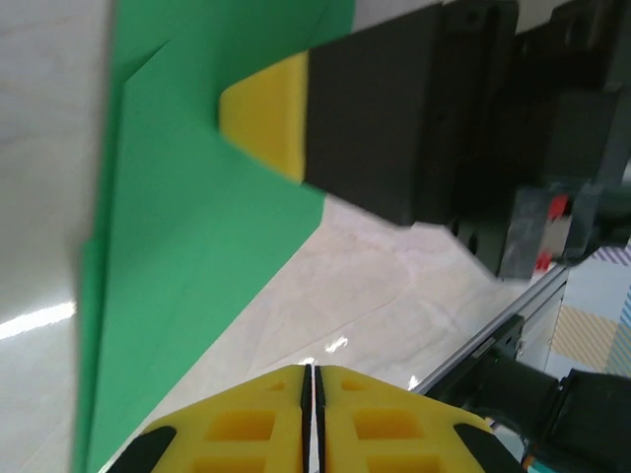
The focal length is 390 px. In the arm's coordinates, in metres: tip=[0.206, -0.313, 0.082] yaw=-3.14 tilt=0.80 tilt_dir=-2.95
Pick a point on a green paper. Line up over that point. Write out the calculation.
Green paper: at (195, 227)
Going straight down, the gripper lands at: (179, 296)
Offset right in the image ≈ 0.008 m
Offset up in the image ≈ 0.024 m
Image right, in the arm's axes = (cos(yaw), sin(yaw)) = (cos(-3.14), sin(-3.14)) = (-1.000, -0.002)
Image up, in the arm's axes = (-sin(yaw), cos(yaw)) = (0.002, -1.000)
Move = offset right · image right + offset up · image up = 0.008 · (-1.000, -0.002) + 0.024 · (0.002, -1.000) = (-0.008, -0.024) m
New position = tip + move = (0.206, -0.313) + (-0.008, -0.024) = (0.198, -0.337) m
Length of the move = √((-0.008)² + (-0.024)²) = 0.025 m
Lined up before moving (within 0.02 m)? 0.025 ≥ 0.02, so no
